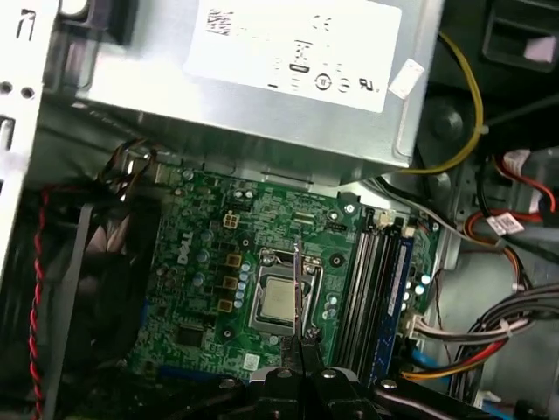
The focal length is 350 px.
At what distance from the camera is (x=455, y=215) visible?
0.29 meters

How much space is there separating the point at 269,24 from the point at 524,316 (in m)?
0.24

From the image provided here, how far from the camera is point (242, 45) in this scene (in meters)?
0.13

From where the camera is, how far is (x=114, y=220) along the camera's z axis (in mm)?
194

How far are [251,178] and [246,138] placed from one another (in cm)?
13.1

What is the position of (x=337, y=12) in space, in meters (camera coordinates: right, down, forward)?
(0.023, -0.080, 0.135)

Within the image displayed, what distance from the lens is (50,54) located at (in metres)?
0.12

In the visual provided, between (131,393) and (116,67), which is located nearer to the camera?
(116,67)

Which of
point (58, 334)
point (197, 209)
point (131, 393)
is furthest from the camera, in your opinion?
point (197, 209)

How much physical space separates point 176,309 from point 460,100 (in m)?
0.29

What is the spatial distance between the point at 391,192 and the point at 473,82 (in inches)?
3.85

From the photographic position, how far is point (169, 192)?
272 mm

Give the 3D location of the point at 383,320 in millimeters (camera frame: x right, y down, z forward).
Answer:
(82, 83, 271)

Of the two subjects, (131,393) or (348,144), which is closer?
(348,144)

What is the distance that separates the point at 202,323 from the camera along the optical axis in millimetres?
278

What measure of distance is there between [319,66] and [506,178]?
0.772 ft

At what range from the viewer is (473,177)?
288 millimetres

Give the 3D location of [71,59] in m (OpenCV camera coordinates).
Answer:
(-0.079, -0.059, 0.130)

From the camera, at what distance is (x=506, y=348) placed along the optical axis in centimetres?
31.0

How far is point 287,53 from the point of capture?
0.14 m

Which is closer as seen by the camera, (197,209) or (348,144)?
(348,144)

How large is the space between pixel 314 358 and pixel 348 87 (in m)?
0.10

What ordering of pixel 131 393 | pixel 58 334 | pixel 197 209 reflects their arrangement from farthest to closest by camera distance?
pixel 197 209 → pixel 131 393 → pixel 58 334
